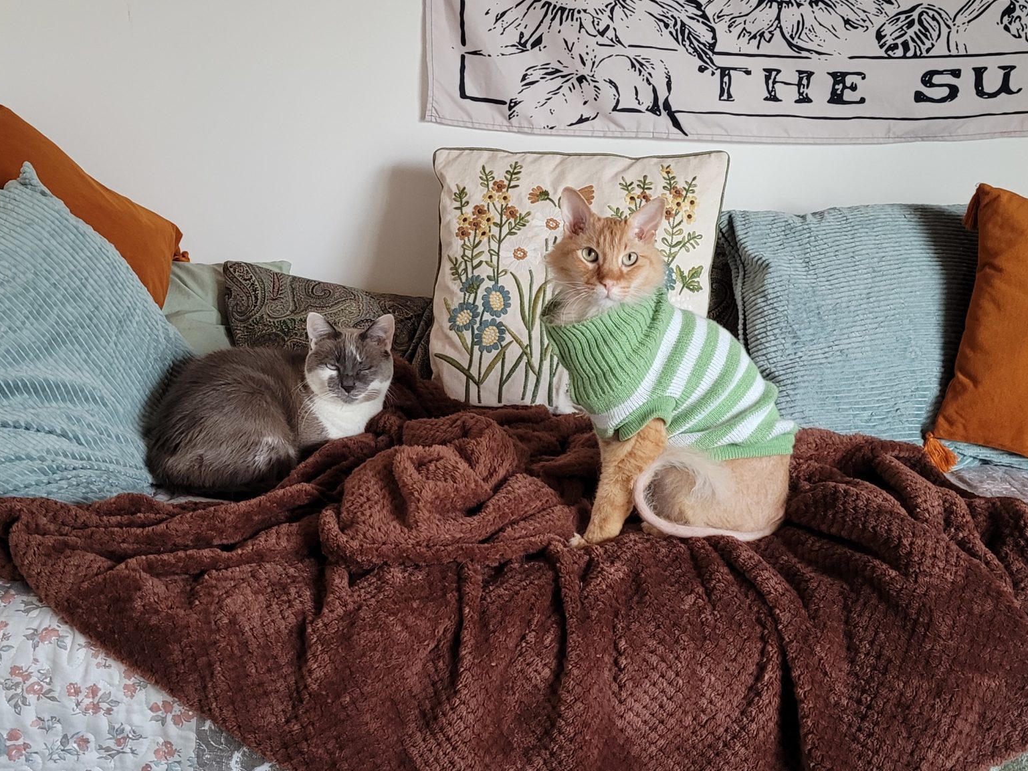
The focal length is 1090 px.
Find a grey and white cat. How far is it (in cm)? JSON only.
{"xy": [264, 408], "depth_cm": 140.1}
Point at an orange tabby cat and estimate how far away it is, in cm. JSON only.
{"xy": [647, 456], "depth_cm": 121.6}
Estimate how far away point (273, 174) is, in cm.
179.4
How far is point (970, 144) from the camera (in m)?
1.78
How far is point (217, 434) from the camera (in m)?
1.35
